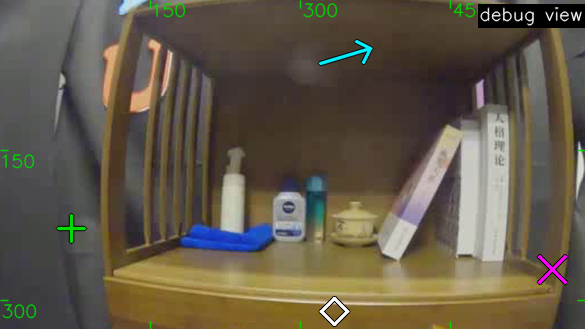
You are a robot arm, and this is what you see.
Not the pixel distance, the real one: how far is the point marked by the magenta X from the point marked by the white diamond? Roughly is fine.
250 mm
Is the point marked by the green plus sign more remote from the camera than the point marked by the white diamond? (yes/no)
Yes
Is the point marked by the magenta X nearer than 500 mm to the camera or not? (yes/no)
Yes
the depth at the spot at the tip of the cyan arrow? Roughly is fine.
531 mm
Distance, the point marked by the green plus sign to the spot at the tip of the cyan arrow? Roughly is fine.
1136 mm
